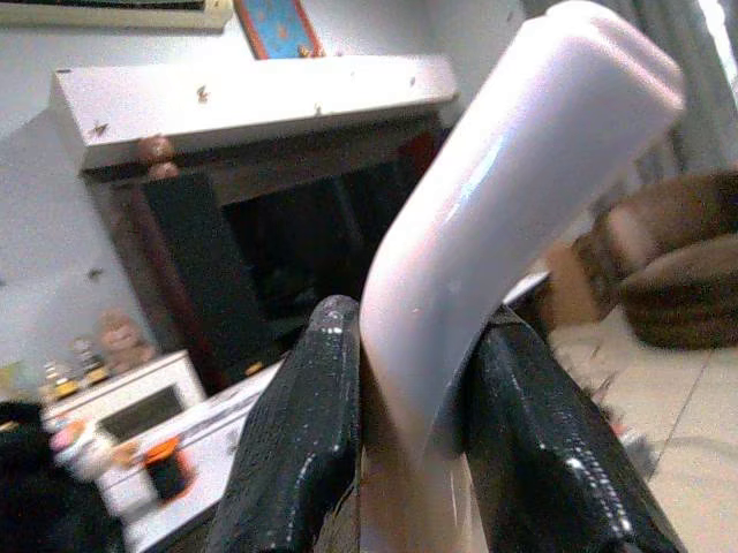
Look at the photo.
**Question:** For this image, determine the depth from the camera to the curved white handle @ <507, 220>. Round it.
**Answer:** Somewhere near 7 cm.

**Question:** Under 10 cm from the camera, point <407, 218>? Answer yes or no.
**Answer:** yes

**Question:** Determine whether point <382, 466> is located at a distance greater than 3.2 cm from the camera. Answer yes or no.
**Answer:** yes

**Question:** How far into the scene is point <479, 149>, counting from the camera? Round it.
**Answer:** It's 7 cm away.

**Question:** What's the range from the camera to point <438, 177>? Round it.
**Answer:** 7 cm from the camera.

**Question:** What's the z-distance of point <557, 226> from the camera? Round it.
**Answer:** It's about 7 cm away.

